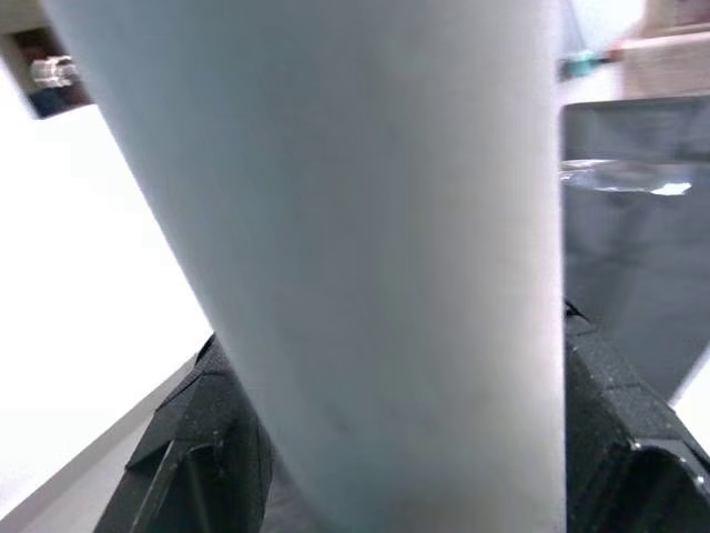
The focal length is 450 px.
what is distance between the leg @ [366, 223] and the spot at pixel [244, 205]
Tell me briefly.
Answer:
14 mm or so.
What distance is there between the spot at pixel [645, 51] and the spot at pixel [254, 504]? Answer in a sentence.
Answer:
They're about 1051 mm apart.
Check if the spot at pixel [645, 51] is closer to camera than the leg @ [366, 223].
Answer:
no
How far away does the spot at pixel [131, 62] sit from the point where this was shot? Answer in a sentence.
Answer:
It's about 50 mm away.
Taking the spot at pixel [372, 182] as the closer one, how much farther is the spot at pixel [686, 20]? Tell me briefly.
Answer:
786 mm.
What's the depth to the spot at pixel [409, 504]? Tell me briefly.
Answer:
60 mm.
